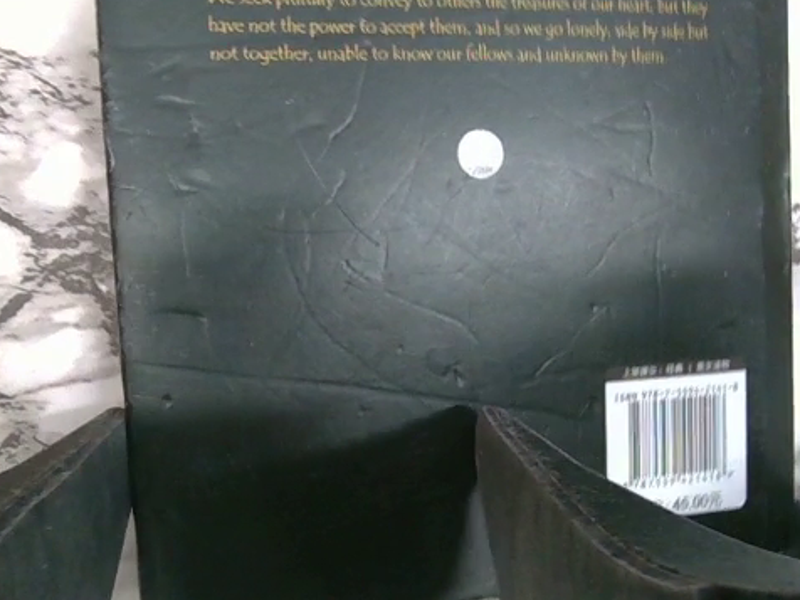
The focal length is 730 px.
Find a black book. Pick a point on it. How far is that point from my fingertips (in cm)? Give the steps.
Where the fingertips would meet: pixel (305, 425), depth ≈ 14.9 cm
Black book: pixel (451, 115), depth ≈ 14.8 cm
Forward = object depth − fingertip depth = 14.8 − 14.9 = -0.1 cm
Right of the fingertips ≈ 3.0 cm
Down from the fingertips ≈ -6.3 cm
Total distance = √(forward² + right² + down²) = √((-0.1)² + 3.0² + (-6.3)²) = 7.0 cm
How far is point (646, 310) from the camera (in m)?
0.158
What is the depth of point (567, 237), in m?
0.154
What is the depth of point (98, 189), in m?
0.153
